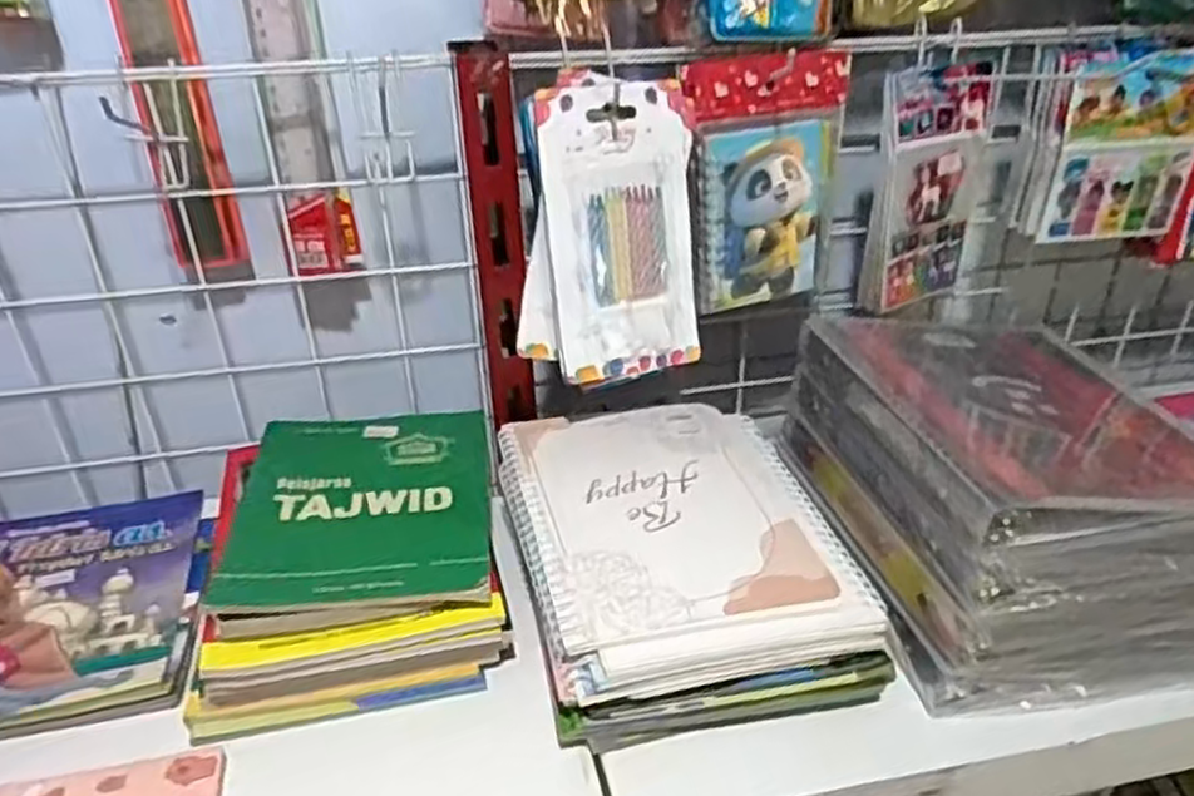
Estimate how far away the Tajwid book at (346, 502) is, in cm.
52.3
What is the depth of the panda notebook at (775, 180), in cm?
56.3
